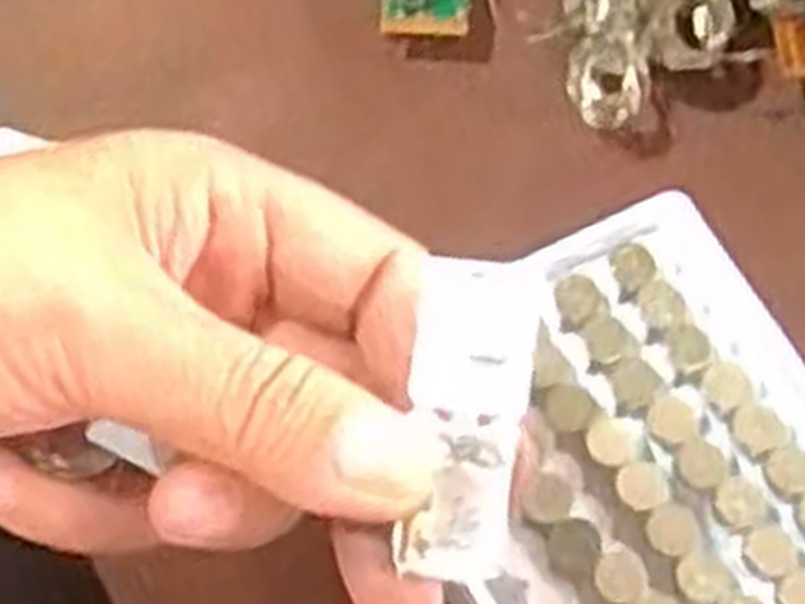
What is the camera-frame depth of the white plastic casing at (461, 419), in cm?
24.6
